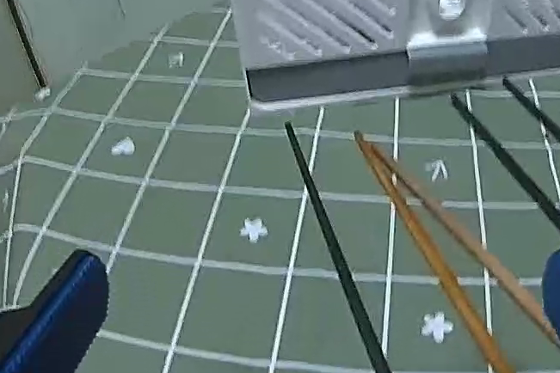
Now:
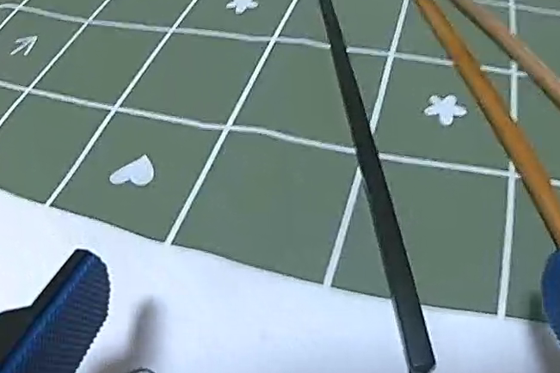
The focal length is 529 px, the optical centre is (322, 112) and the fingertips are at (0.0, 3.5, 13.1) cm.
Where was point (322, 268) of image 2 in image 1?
out of view
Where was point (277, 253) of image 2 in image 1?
out of view
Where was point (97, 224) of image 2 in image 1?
out of view
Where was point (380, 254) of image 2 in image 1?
out of view
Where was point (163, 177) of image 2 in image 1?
out of view
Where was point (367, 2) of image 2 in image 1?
[360, 219]
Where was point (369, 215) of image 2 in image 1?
out of view
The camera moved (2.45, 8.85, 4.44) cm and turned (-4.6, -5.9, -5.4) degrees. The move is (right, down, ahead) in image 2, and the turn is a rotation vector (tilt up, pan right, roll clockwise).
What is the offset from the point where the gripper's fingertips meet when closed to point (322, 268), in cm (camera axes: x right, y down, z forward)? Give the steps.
In image 1: out of view, so can't triangulate
Depth ≈ 14.4 cm
Right of the camera ≈ 0.0 cm
Down from the camera ≈ 4.4 cm
Offset = (right, down, depth) − fingertips = (0.0, 4.4, 14.4) − (0.0, 3.5, 13.1) = (0.0, 0.9, 1.3) cm
Would closing now pinch that exact spot? maybe
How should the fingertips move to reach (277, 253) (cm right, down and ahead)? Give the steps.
In image 1: out of view, so can't triangulate
Depth ≈ 14.8 cm
Right of the camera ≈ -1.3 cm
Down from the camera ≈ 4.1 cm
Offset = (right, down, depth) − fingertips = (-1.3, 4.1, 14.8) − (0.0, 3.5, 13.1) = (-1.3, 0.6, 1.7) cm
Would closing now pinch that exact spot? no
